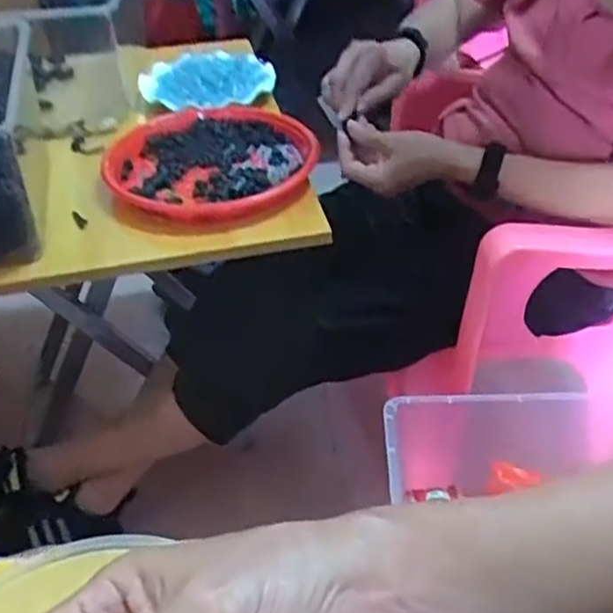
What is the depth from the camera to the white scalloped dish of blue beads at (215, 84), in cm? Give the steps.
Edges: (138, 86), (275, 73)
Physical size across the line of sight ≈ 20.2 cm
Size in pixels = √((275 - 138)² + (86 - 73)²) = 138 px
Focal length ≈ 690 px
Depth = focal length · physical size / size in pixels = 690 · 20.2 / 138 = 101.0 cm
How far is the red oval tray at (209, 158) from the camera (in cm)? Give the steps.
Edges: (100, 169), (319, 158)
Physical size across the line of sight ≈ 26.6 cm
Size in pixels = √((319 - 100)² + (169 - 158)²) = 219 px
Depth = focal length · physical size / size in pixels = 690 · 26.6 / 219 = 83.8 cm
